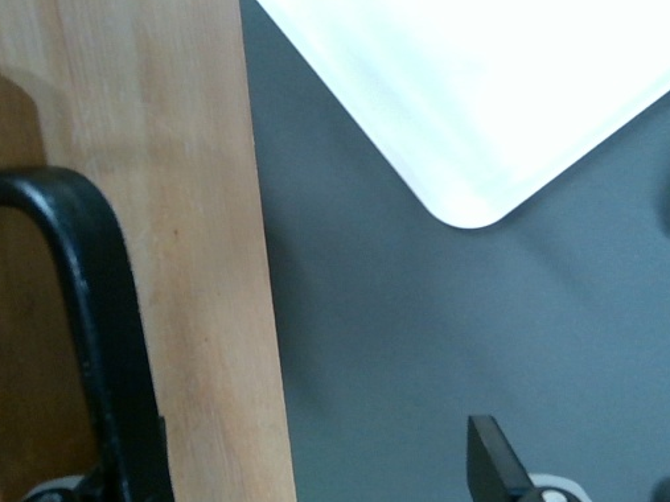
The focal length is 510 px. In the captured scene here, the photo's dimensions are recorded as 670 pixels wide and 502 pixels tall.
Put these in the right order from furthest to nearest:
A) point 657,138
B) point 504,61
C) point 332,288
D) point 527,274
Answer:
point 332,288 → point 527,274 → point 504,61 → point 657,138

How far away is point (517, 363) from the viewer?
1.128 ft

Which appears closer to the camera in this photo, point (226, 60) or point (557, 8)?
point (226, 60)

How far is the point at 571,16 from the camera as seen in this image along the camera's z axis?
275mm

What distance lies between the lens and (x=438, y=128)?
1.063ft

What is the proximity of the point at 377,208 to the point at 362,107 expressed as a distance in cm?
7.0

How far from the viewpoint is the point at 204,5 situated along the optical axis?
17.8 cm

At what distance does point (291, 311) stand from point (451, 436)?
159 mm

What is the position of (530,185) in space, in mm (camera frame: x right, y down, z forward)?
(118, -40, 305)

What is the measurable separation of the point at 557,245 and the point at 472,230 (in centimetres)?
5.3

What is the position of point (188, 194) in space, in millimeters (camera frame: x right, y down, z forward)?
(-49, -19, 171)

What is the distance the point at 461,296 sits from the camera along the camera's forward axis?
1.150 feet

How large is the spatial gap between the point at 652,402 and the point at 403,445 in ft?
0.60

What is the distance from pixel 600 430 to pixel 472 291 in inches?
4.81

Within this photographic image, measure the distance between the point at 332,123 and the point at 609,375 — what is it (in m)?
0.25

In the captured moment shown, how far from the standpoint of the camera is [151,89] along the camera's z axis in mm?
157

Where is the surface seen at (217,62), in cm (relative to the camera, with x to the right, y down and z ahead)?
(-4.2, -6.8, 18.4)

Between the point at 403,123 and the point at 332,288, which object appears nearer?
the point at 403,123

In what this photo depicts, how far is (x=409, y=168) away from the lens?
33.9cm

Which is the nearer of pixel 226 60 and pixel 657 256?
pixel 226 60

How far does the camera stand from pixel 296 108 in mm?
372

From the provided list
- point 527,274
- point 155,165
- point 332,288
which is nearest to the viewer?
point 155,165

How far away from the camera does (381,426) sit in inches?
16.17
